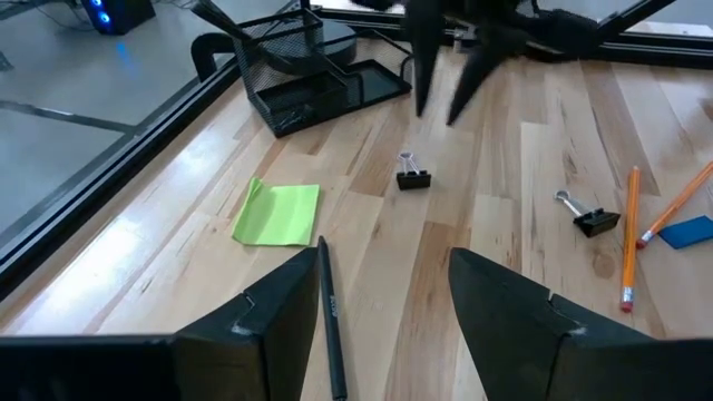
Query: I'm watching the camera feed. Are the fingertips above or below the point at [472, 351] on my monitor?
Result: In the camera image, the fingertips are above the point at [472, 351].
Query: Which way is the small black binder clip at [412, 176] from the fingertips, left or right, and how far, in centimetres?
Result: Approximately 4.4 centimetres right.
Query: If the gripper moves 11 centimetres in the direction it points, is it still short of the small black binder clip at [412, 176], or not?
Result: yes
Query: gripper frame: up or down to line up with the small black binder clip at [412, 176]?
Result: Move down.
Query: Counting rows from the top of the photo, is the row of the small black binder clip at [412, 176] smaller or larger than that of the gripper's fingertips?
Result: The row number is smaller for the small black binder clip at [412, 176].
